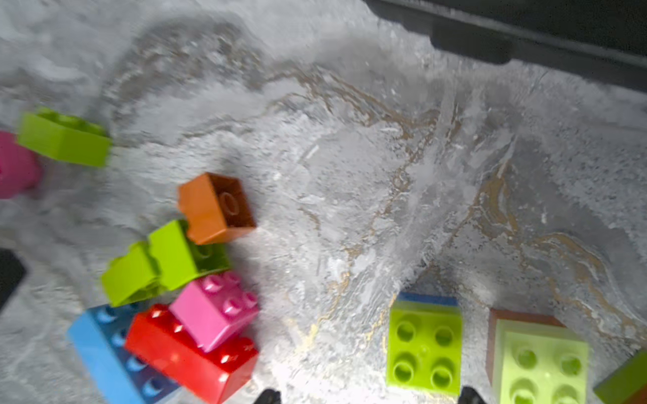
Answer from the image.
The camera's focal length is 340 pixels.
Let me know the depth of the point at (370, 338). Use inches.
Around 7.1 inches
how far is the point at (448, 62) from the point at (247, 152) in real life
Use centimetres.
Around 12.6 centimetres
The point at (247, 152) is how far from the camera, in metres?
Around 0.212 metres
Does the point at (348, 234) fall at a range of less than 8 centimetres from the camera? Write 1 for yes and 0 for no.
0
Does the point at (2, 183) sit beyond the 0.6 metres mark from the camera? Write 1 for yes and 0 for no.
0
